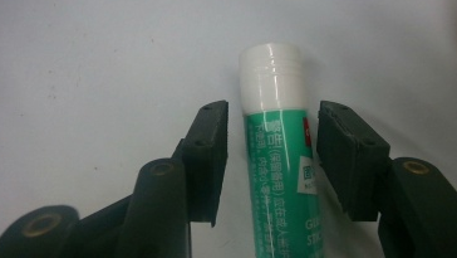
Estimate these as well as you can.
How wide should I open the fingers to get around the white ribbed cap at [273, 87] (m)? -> 0.023 meters
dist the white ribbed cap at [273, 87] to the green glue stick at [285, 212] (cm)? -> 4.3 centimeters
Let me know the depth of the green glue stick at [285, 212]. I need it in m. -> 0.090 meters
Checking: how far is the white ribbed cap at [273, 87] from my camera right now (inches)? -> 3.9 inches
